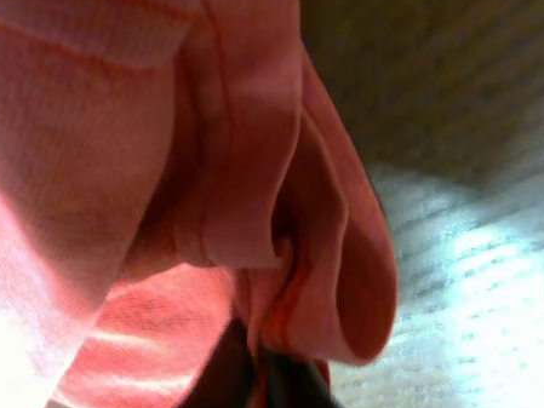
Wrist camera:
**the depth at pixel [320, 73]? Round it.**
7 centimetres

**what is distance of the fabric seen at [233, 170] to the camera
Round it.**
7 centimetres

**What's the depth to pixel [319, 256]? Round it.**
8 centimetres

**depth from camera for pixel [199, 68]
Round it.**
6 centimetres

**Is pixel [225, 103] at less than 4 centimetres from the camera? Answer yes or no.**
no

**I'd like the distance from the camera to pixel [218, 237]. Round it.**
7 centimetres

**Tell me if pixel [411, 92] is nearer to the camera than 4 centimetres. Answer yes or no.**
no

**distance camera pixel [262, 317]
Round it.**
8 centimetres

